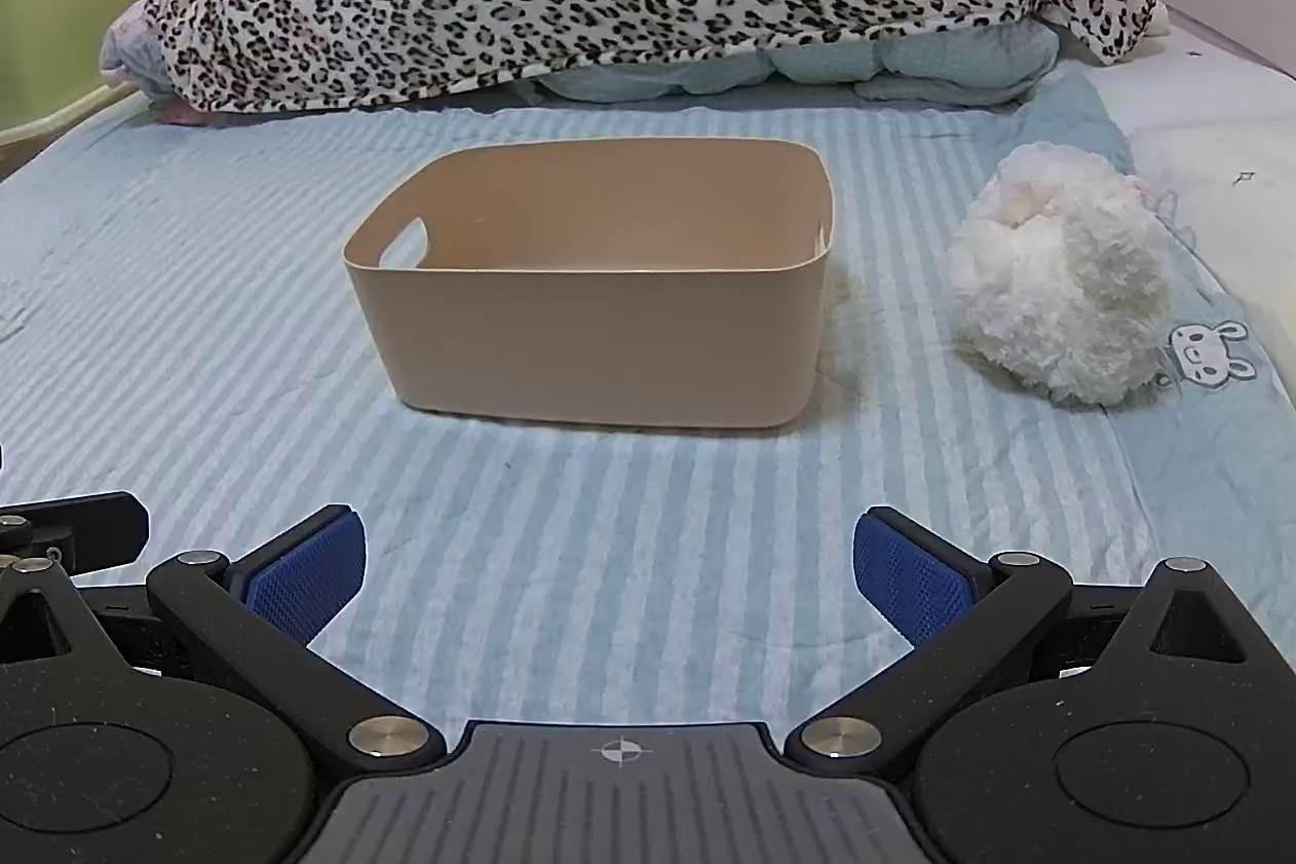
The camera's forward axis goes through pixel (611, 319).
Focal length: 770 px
<question>Hey, could you tell me where the white fluffy plush sits relative to the gripper camera? Give me x, y, z in cm, with the axes defined as x forward, y right, z down.</question>
<answer>(42.0, 27.4, -3.1)</answer>
